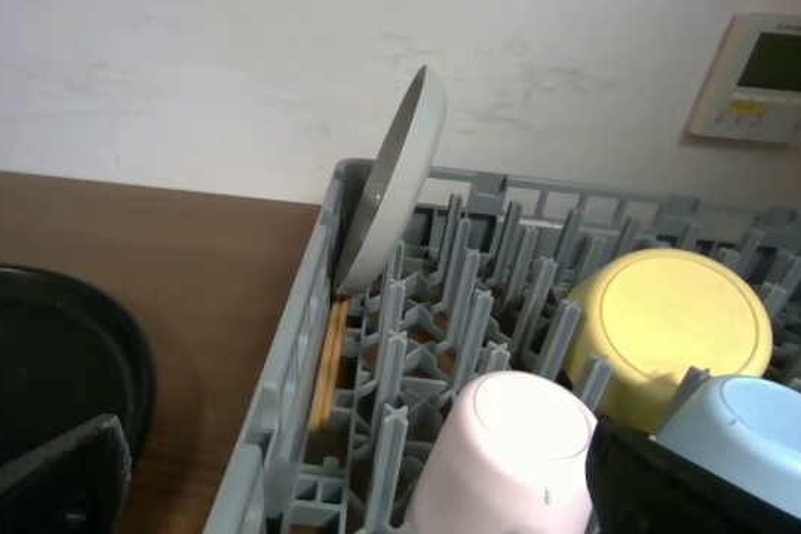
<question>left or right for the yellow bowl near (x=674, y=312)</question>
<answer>Right.</answer>
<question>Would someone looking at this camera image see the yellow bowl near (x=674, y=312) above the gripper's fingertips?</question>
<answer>Yes.</answer>
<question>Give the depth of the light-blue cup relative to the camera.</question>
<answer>~18.8 cm.</answer>
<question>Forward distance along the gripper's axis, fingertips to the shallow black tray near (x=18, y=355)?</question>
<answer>~21.0 cm.</answer>
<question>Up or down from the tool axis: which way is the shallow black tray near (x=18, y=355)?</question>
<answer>Down.</answer>
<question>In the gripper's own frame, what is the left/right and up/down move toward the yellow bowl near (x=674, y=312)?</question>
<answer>18.8 cm right, 7.2 cm down.</answer>
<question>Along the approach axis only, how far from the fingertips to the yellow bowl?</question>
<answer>~17.6 cm.</answer>
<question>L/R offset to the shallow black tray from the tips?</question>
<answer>24.2 cm left.</answer>
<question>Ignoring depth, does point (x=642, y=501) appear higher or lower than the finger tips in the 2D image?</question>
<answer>Lower.</answer>
